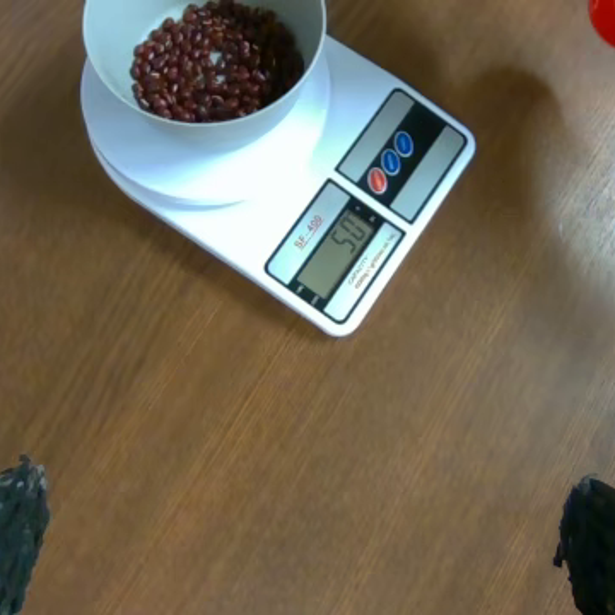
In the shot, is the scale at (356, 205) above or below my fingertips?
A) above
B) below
A) above
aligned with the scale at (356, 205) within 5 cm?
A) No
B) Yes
B) Yes
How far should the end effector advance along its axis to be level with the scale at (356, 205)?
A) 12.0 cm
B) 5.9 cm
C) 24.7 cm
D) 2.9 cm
C) 24.7 cm
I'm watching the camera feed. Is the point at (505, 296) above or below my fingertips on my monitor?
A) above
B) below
A) above
